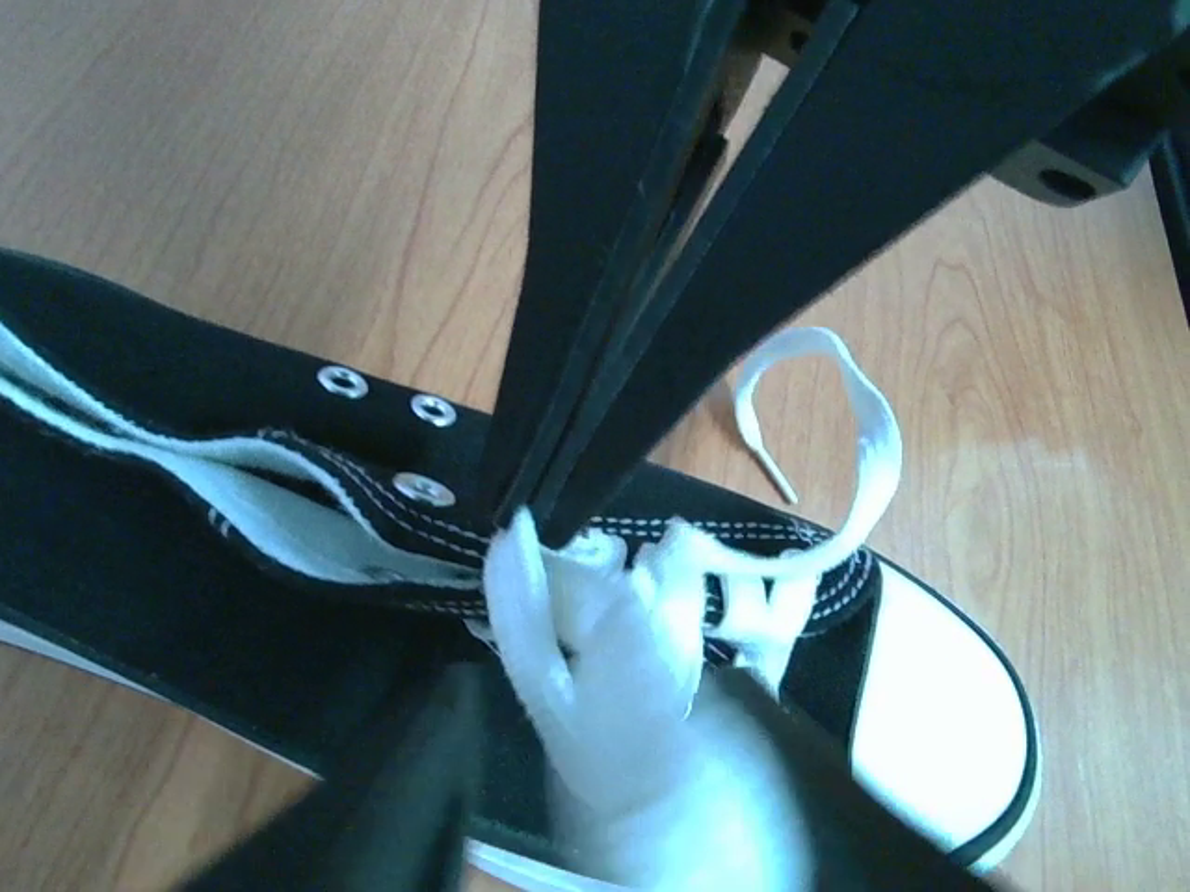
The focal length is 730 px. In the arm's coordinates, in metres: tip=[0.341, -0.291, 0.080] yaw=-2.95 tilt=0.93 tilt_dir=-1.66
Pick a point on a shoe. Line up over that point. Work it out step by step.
Shoe: pixel (246, 537)
Where the gripper would land: (593, 711)
Offset right in the picture: about -0.047 m
Offset up in the picture: about 0.024 m
Picture right, in the arm's axes = (cos(yaw), sin(yaw)) = (cos(-2.95), sin(-2.95)) = (-0.982, -0.190)
Picture up, in the arm's axes = (-sin(yaw), cos(yaw)) = (0.190, -0.982)
Move = offset right * picture right + offset up * picture up = -0.047 * (-0.982, -0.190) + 0.024 * (0.190, -0.982) = (0.051, -0.015) m
New position = tip + move = (0.341, -0.291) + (0.051, -0.015) = (0.392, -0.306) m
Distance to move = sqrt(0.051^2 + (-0.015)^2) = 0.053 m
Lined up before moving (within 0.02 m)? 0.053 >= 0.02, so no
